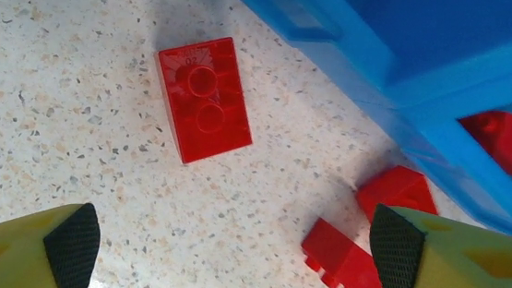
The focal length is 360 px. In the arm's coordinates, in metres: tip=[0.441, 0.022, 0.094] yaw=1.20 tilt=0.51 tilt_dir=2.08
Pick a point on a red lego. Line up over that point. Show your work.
Red lego: pixel (204, 100)
Spot straight below the gripper: (186, 161)
Error right in the picture ≈ 0.008 m
Error up in the picture ≈ 0.026 m
Picture right, in the arm's axes = (cos(yaw), sin(yaw)) = (cos(1.20), sin(1.20)) = (0.362, 0.932)
Picture up, in the arm's axes = (-sin(yaw), cos(yaw)) = (-0.932, 0.362)
Move = error right × picture right + error up × picture up = 0.008 × (0.362, 0.932) + 0.026 × (-0.932, 0.362) = (-0.021, 0.017) m
Target = tip + move = (0.441, 0.022) + (-0.021, 0.017) = (0.420, 0.039) m
Length of the move = √((-0.021)² + 0.017²) = 0.027 m
Lined up before the move (within 0.02 m)? 0.027 ≥ 0.02, so no
